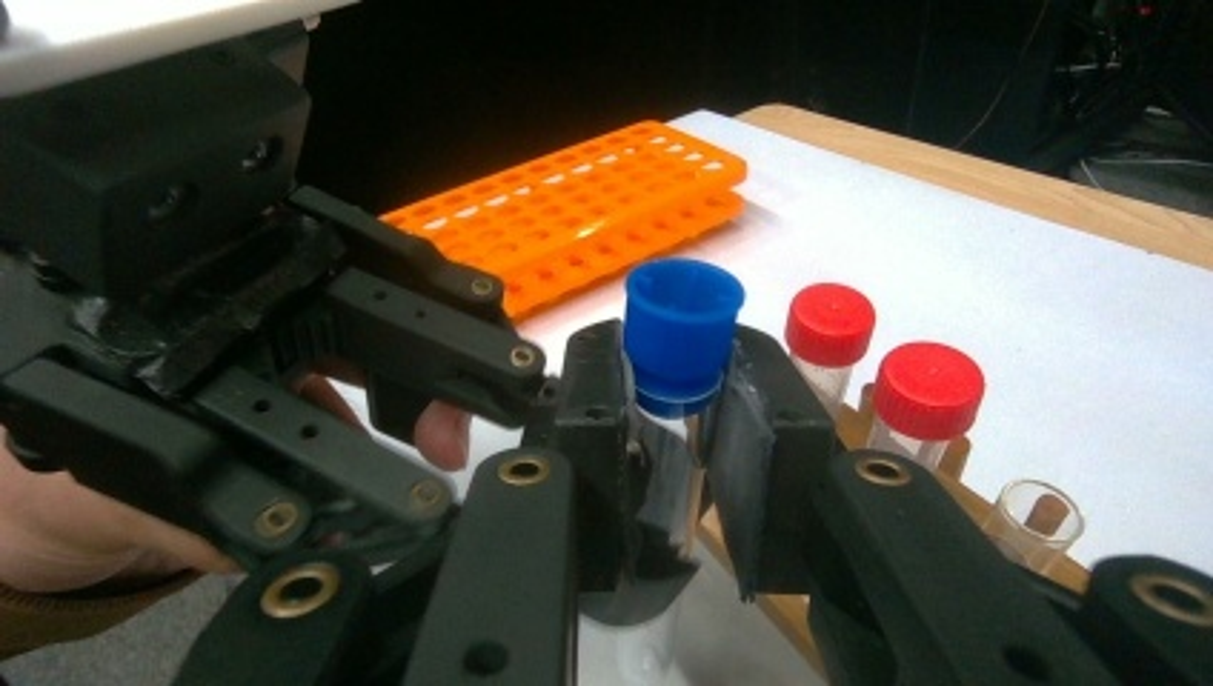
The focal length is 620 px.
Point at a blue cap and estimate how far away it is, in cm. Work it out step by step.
Pixel: (685, 292)
Opposite edges: (675, 417), (687, 260)
Span in the image = sqrt((687 - 675)**2 + (417 - 260)**2) = 157 px
True span ~ 2.0 cm
Distance = focal length * true span / span in the image = 620 * 2.0 / 157 = 7.9 cm
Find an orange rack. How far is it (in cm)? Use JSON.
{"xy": [599, 207], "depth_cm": 39.7}
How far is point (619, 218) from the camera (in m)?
0.38
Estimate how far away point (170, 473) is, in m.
0.10
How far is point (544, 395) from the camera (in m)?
0.14
